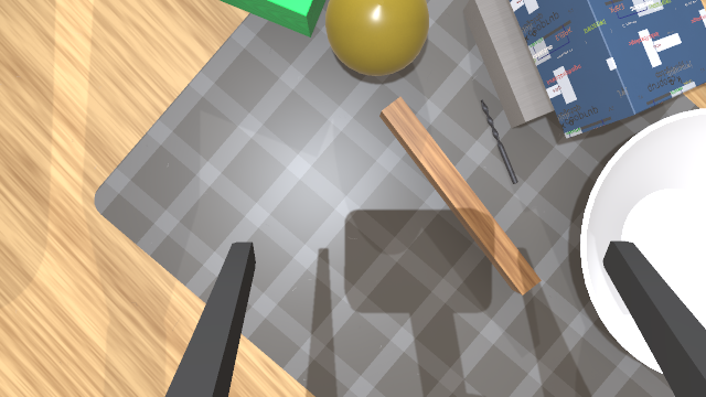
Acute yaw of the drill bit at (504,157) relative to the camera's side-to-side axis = 68 degrees
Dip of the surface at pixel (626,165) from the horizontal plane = 45 degrees
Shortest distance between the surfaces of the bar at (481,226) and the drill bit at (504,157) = 2.7 centimeters
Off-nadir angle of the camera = 1 degree
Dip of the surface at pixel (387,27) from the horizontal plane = 24 degrees
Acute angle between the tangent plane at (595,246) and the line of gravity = 46 degrees
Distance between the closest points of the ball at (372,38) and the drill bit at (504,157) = 5.4 centimeters
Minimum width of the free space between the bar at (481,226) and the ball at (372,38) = 1.5 centimeters
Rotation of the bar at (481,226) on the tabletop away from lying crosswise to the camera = 53 degrees
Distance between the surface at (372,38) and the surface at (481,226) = 13.0 centimeters
